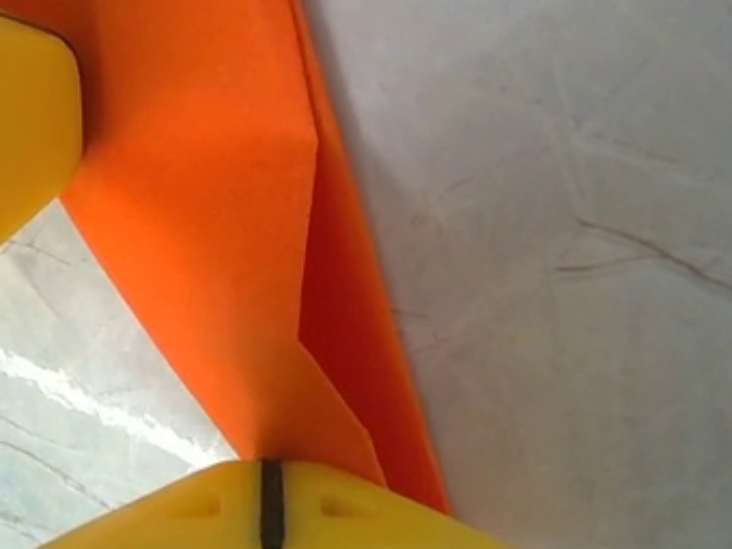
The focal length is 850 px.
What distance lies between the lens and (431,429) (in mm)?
93

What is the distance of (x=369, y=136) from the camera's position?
80 mm

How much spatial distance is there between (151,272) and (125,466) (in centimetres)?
3.4

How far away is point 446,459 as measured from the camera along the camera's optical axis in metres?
0.094

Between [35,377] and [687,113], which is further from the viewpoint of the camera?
[35,377]

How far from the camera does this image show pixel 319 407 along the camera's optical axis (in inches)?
3.53

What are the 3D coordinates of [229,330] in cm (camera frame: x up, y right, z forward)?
(-0.6, -1.5, 9.0)

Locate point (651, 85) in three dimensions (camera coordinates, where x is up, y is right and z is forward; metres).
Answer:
(0.015, 0.023, 0.070)

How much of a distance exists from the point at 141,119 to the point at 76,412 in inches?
1.86

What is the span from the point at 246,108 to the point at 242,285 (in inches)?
0.73

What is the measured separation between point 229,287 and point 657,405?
0.042m

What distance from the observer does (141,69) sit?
8.3cm

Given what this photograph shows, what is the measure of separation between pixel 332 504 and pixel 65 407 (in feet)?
0.158

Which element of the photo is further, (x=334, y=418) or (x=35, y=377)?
(x=35, y=377)

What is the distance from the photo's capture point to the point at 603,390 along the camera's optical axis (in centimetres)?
8.4

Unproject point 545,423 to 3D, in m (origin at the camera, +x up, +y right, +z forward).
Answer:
(-0.014, 0.017, 0.087)

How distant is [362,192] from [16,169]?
0.109 feet

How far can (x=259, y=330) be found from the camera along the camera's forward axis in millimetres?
89

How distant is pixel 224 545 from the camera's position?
0.240ft

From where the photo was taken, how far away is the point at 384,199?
0.083 m
